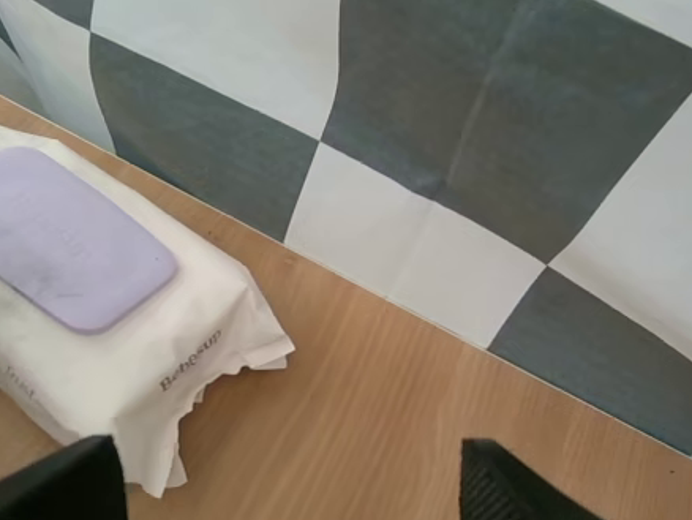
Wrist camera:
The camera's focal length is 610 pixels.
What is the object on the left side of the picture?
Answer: A pack of wet wipes
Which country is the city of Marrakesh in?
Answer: Marrakesh is in Morocco.
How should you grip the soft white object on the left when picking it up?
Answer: Grip it gently around its sides so you don't squash it or pop the lid open.
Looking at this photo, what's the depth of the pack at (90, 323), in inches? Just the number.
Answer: 10.7
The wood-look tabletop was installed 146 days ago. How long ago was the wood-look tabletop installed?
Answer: It was installed 146 days ago.
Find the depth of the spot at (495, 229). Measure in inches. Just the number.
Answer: 13.9
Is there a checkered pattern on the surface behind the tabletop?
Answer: Yes, the surface behind the tabletop has a checkered pattern.
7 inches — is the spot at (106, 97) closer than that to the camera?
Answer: no
